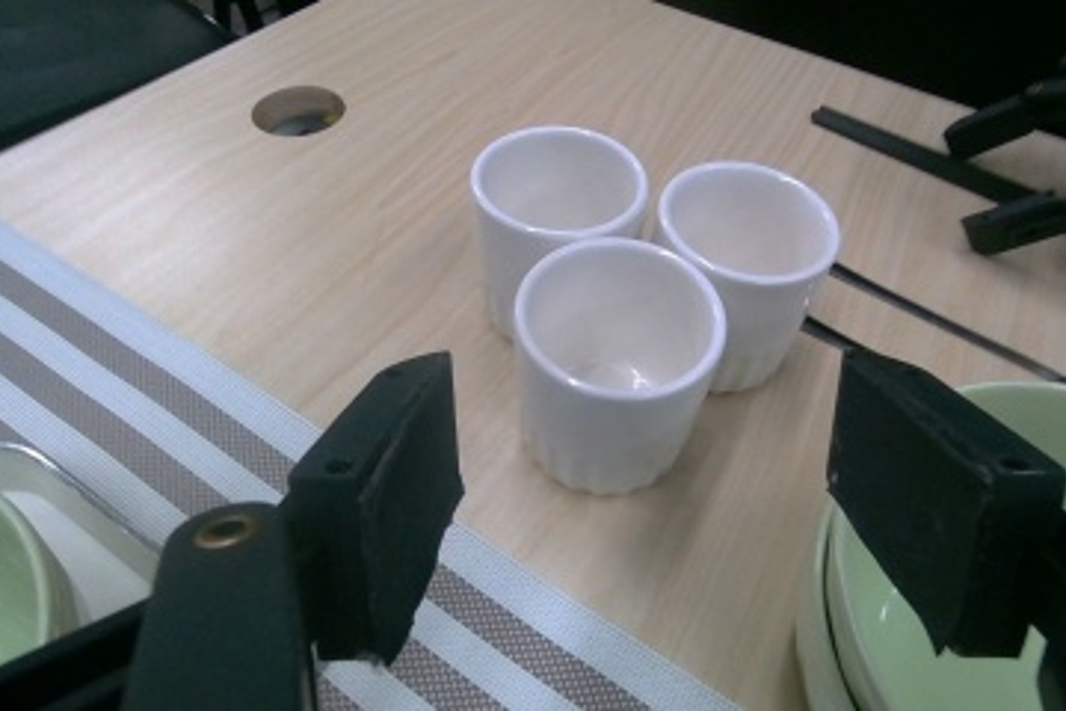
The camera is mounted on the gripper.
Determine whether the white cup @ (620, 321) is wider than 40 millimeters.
yep
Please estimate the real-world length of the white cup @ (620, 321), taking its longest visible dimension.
Approximately 83 millimeters.
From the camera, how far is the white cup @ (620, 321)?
The camera is 231 millimeters from the white cup @ (620, 321).
